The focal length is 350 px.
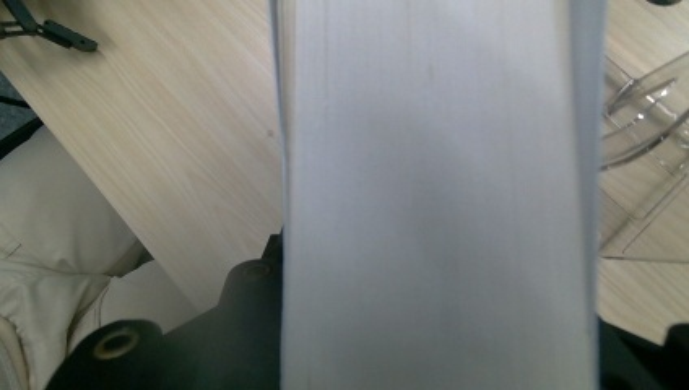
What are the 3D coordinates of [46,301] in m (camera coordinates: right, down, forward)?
(-0.311, 0.112, 0.367)

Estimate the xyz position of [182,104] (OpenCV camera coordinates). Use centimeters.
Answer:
(-15.3, -8.5, 33.4)

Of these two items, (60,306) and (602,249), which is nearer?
(602,249)

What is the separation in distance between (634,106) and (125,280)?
0.568 m

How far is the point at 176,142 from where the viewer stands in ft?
1.081

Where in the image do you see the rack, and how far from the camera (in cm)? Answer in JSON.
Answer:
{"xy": [650, 122], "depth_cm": 31.5}

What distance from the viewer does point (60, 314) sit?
367 mm

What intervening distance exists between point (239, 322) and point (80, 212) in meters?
0.447

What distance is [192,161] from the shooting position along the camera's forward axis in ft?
1.070

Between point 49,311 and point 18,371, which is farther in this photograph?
point 49,311

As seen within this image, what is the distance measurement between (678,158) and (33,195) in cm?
65.3

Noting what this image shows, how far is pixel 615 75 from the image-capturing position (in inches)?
12.63

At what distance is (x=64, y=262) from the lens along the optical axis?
404 millimetres

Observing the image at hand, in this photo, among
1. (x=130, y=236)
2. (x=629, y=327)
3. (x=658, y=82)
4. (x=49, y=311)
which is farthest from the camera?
(x=130, y=236)

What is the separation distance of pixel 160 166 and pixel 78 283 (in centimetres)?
19.4

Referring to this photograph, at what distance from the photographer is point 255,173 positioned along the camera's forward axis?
0.322 metres

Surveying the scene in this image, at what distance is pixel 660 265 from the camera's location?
11.76 inches

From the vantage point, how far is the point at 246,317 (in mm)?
66
